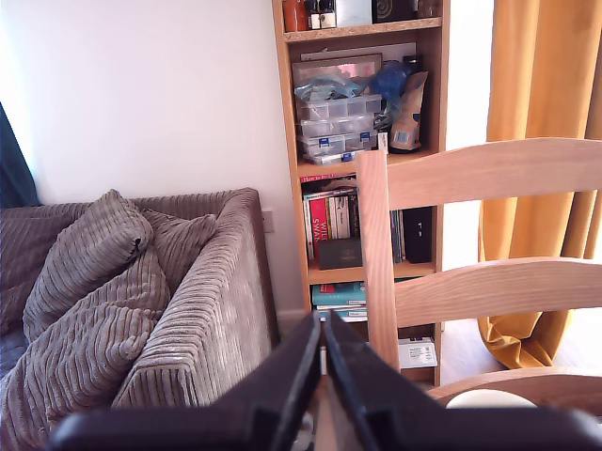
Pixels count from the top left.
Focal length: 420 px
Which has the lower depth value, the surface at (563, 431) or the surface at (342, 387)?
[a] the surface at (563, 431)
[b] the surface at (342, 387)
-> a
what is distance of the surface at (353, 348) to the camera
[a] 21 cm
[b] 10 cm
[c] 2 cm
[d] 5 cm
-> b
Between the surface at (213, 416) and the surface at (449, 279), which is nearer the lens?
[a] the surface at (213, 416)
[b] the surface at (449, 279)
-> a
Of the surface at (545, 389) and the surface at (350, 425), which is a longer way from the camera?
[a] the surface at (350, 425)
[b] the surface at (545, 389)
-> b
Using depth, how far is the surface at (449, 279) from the surface at (353, 348)?
[a] 40 cm
[b] 19 cm
[c] 9 cm
-> a
